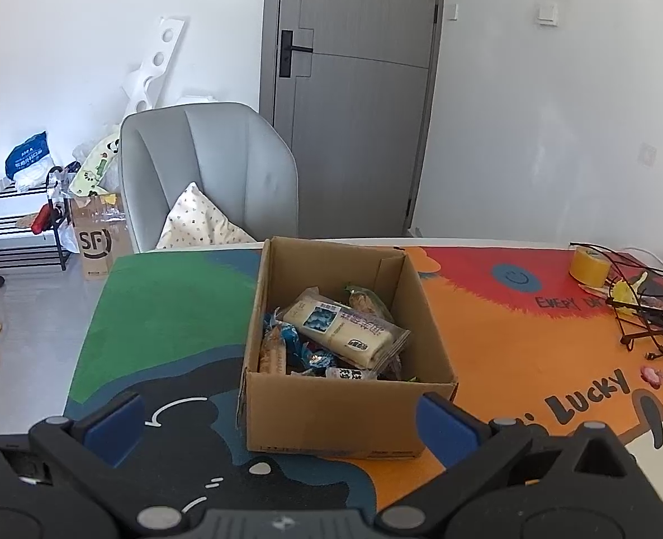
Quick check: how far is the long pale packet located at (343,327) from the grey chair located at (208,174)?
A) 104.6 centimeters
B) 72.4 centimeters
B)

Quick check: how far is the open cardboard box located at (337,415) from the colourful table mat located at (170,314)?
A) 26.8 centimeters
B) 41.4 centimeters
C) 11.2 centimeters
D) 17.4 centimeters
A)

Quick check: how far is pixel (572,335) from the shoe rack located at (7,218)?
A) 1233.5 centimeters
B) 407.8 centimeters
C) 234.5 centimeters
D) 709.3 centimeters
C)

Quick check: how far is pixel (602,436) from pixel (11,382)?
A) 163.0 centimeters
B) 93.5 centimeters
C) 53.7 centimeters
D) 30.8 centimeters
A)

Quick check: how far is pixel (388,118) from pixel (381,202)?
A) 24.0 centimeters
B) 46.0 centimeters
B)

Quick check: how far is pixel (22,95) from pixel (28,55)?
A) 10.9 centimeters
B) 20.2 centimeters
B)

